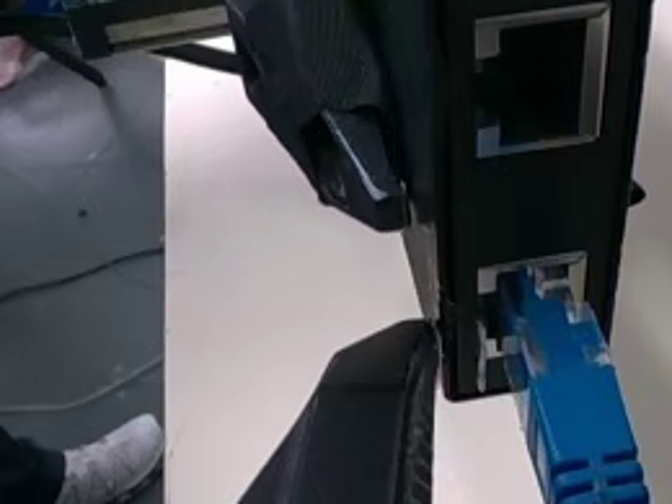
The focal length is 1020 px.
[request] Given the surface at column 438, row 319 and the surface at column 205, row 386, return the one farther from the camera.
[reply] surface at column 205, row 386
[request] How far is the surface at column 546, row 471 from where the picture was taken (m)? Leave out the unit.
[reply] 0.092
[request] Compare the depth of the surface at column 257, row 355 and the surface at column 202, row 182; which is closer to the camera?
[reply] surface at column 257, row 355
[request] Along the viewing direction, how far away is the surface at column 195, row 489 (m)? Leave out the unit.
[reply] 0.246
